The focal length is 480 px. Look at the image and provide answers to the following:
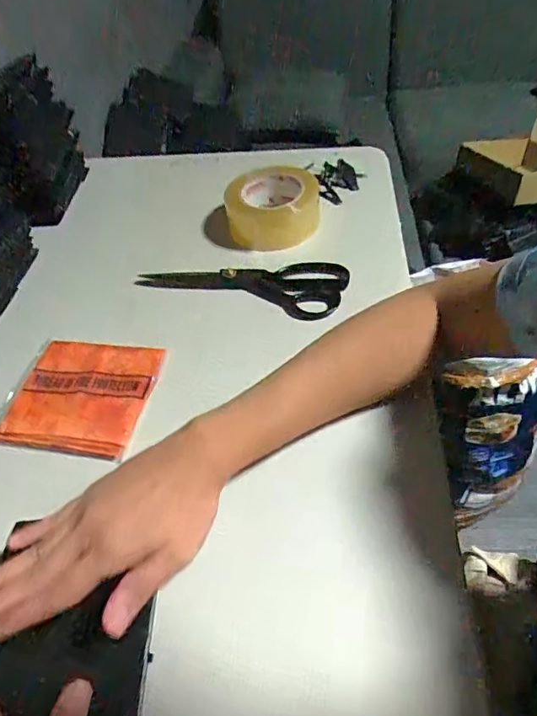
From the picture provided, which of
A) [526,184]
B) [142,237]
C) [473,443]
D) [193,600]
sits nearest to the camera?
[193,600]

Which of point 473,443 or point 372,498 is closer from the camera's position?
point 372,498

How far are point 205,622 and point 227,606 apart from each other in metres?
0.02

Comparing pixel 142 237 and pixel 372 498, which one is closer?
pixel 372 498

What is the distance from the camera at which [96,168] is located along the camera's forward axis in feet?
2.69

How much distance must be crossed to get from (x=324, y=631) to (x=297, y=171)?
0.51 metres

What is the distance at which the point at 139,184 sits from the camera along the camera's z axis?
0.84 m

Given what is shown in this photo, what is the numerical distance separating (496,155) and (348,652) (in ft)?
4.35

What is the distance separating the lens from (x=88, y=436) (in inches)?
16.93

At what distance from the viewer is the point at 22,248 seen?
23.77 inches

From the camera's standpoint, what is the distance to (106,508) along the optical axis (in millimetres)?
333

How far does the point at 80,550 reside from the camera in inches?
12.56

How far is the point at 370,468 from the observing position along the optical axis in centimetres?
42.8

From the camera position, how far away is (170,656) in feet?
1.10

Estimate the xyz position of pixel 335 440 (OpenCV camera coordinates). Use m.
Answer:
(0.059, 0.073, 0.425)

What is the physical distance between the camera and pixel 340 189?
0.67 metres

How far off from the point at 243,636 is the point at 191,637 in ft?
0.12

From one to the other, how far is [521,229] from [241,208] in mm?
893

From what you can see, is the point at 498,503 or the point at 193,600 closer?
the point at 193,600

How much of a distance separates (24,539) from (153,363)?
0.647ft

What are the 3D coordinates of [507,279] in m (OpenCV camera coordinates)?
(0.173, -0.057, 0.348)

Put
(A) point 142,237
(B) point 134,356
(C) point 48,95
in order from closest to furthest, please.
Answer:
(B) point 134,356 < (C) point 48,95 < (A) point 142,237

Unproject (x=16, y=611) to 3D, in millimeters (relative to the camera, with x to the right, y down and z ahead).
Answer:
(-160, 161, 306)
